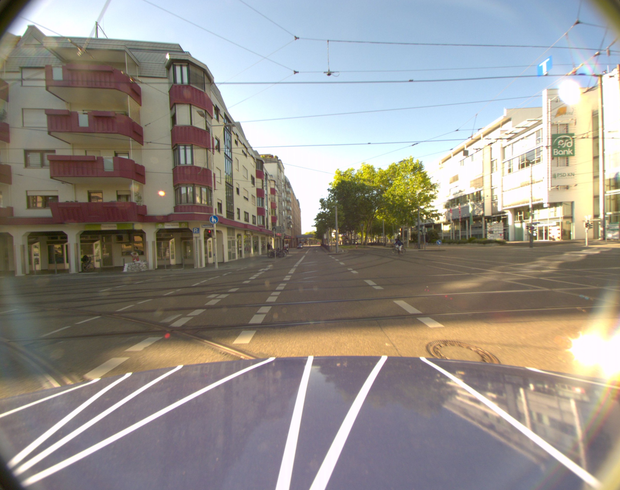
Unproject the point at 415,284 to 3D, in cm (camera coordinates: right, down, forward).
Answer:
(368, 132, 772)

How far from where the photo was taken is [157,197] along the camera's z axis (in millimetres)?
15556

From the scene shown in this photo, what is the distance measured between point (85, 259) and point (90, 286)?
26.6 feet

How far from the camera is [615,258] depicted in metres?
13.2

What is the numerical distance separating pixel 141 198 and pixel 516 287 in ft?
68.1

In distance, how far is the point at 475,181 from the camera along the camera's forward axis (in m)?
52.9

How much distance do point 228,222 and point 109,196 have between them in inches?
312

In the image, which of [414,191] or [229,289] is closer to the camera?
[229,289]

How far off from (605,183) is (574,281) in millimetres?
44930

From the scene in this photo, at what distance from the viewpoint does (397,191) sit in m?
34.4

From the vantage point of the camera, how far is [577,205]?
117 feet

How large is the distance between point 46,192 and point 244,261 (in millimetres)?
14042

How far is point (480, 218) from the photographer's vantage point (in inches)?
2122

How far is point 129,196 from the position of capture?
1568 cm

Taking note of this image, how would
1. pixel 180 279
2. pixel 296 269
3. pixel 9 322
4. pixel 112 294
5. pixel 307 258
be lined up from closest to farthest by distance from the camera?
1. pixel 9 322
2. pixel 112 294
3. pixel 180 279
4. pixel 296 269
5. pixel 307 258

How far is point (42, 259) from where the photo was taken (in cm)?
1842

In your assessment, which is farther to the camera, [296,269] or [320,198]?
[320,198]

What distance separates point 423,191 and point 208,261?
3315 cm

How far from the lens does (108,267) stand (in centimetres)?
1898

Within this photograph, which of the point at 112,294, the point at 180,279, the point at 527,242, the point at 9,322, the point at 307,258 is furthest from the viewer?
the point at 527,242

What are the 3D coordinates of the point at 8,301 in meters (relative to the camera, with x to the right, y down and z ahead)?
(-10.78, 1.93, 7.75)

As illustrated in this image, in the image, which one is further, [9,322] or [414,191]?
[414,191]

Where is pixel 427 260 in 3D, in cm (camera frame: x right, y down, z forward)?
(822, 94, 1546)
